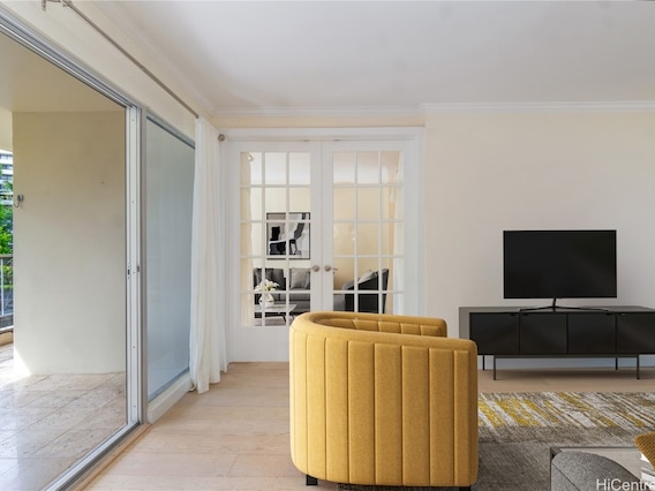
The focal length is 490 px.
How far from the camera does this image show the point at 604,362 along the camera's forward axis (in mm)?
4708

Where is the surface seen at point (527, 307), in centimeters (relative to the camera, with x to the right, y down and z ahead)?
(186, 57, 454)

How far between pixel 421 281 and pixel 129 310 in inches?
107

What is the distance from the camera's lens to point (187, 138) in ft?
13.5

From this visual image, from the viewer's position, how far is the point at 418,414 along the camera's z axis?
84.2 inches

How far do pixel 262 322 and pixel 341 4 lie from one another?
10.5 feet

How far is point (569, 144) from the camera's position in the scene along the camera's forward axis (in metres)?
4.68

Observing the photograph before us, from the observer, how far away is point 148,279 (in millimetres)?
3366

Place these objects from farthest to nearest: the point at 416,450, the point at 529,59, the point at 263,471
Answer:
the point at 529,59, the point at 263,471, the point at 416,450

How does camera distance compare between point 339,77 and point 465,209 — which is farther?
point 465,209

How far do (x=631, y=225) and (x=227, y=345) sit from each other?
4.10m

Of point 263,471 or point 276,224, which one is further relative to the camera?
point 276,224

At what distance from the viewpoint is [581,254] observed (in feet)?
14.3

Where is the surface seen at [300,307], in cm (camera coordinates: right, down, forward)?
(-28, 63, 497)

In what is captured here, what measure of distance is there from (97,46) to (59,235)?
4.34 feet

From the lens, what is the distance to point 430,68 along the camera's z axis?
3.68 m

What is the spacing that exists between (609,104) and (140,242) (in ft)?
14.2

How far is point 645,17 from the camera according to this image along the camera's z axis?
2.89 meters

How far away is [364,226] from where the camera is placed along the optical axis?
4.93 metres

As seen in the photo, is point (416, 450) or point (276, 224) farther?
point (276, 224)

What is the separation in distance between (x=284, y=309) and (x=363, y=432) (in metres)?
2.87

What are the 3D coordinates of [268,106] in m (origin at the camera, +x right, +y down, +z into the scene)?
(-0.57, -1.34, 4.70)

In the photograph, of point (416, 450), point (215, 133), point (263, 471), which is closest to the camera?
point (416, 450)
